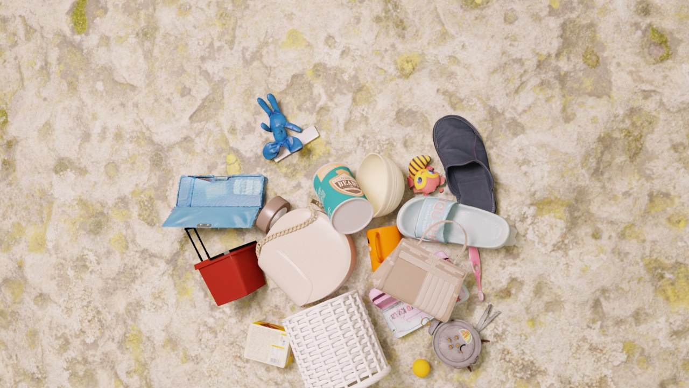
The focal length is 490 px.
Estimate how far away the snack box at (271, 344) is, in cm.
117.4
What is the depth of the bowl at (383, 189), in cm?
114.0
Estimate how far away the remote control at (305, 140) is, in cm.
124.7
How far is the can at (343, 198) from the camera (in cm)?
112.8
